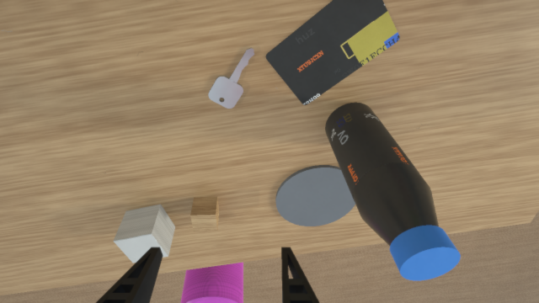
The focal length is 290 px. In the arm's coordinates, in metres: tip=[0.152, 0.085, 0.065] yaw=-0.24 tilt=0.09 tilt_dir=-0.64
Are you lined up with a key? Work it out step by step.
Key: at (230, 84)
Where the gripper would land: (232, 95)
Gap right in the picture ≈ 0.000 m
Gap up in the picture ≈ 0.009 m
Picture right, in the arm's axes = (cos(yaw), sin(yaw)) = (cos(-0.24), sin(-0.24)) = (0.971, -0.238)
Picture up, in the arm's axes = (-sin(yaw), cos(yaw)) = (0.238, 0.971)
Move = gap right × picture right + gap up × picture up = 0.000 × (0.971, -0.238) + 0.009 × (0.238, 0.971) = (0.002, 0.009) m
Goal = tip + move = (0.152, 0.085) + (0.002, 0.009) = (0.154, 0.094) m
Length of the move = √(0.002² + 0.009²) = 0.009 m
Lined up (within 0.02 m)? 0.009 < 0.02, so yes
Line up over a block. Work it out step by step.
Block: at (205, 214)
Where the gripper would land: (232, 95)
Gap right in the picture ≈ -0.036 m
Gap up in the picture ≈ -0.114 m
Picture right, in the arm's axes = (cos(yaw), sin(yaw)) = (cos(-0.24), sin(-0.24)) = (0.971, -0.238)
Picture up, in the arm's axes = (-sin(yaw), cos(yaw)) = (0.238, 0.971)
Move = gap right × picture right + gap up × picture up = -0.036 × (0.971, -0.238) + (-0.114) × (0.238, 0.971) = (-0.062, -0.102) m
Goal = tip + move = (0.152, 0.085) + (-0.062, -0.102) = (0.090, -0.017) m
Length of the move = √((-0.062)² + (-0.102)²) = 0.119 m
Lined up to begin with (within 0.02 m)? 0.119 ≥ 0.02, so no
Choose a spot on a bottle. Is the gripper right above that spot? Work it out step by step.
Bottle: at (390, 193)
Where the gripper would land: (232, 95)
Gap right in the picture ≈ 0.091 m
Gap up in the picture ≈ -0.019 m
Picture right, in the arm's axes = (cos(yaw), sin(yaw)) = (cos(-0.24), sin(-0.24)) = (0.971, -0.238)
Picture up, in the arm's axes = (-sin(yaw), cos(yaw)) = (0.238, 0.971)
Move = gap right × picture right + gap up × picture up = 0.091 × (0.971, -0.238) + (-0.019) × (0.238, 0.971) = (0.084, -0.040) m
Goal = tip + move = (0.152, 0.085) + (0.084, -0.040) = (0.236, 0.045) m
Length of the move = √(0.084² + (-0.040)²) = 0.093 m
Lined up (within 0.02 m)? 0.093 ≥ 0.02, so no
